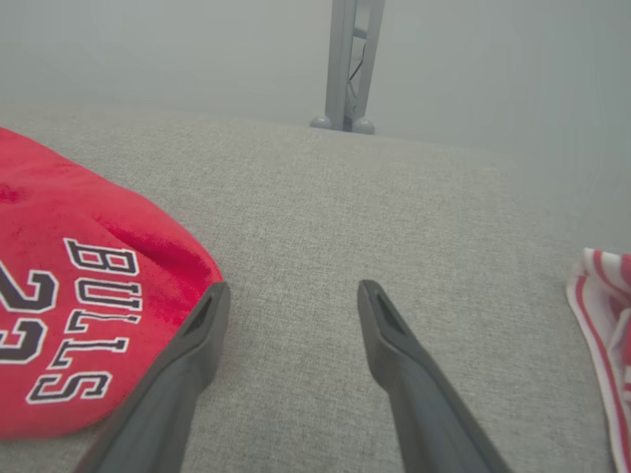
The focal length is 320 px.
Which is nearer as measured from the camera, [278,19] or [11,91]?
[278,19]

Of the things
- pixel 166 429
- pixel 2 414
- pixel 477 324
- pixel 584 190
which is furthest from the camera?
pixel 584 190

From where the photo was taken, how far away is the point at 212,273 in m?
0.118

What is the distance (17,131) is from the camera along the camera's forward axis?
271 millimetres

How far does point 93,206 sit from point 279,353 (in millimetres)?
97

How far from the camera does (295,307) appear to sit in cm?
16.0

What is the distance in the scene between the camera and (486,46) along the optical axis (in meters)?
0.478

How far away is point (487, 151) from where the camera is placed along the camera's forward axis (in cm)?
30.8

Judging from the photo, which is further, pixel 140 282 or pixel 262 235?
pixel 262 235

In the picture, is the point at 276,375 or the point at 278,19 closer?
the point at 276,375

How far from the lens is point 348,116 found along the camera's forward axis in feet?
1.957

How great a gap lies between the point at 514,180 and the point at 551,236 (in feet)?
0.222

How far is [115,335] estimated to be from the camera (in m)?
0.101

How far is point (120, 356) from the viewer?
3.87 inches

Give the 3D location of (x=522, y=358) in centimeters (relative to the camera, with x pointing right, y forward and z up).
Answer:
(9.5, 15.5, -5.6)

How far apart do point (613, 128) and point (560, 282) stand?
500 mm

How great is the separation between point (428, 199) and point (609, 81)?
0.460 m

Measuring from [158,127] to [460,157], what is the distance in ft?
0.899

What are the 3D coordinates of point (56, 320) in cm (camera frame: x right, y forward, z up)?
(-8.6, 10.0, -2.8)

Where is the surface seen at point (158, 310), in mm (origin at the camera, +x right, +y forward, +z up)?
(-56, 111, -26)

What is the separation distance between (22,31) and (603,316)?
0.895 metres

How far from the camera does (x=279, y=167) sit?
0.818 ft

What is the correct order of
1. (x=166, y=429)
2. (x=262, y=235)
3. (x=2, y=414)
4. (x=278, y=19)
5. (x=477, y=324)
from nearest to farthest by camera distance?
(x=166, y=429), (x=2, y=414), (x=477, y=324), (x=262, y=235), (x=278, y=19)
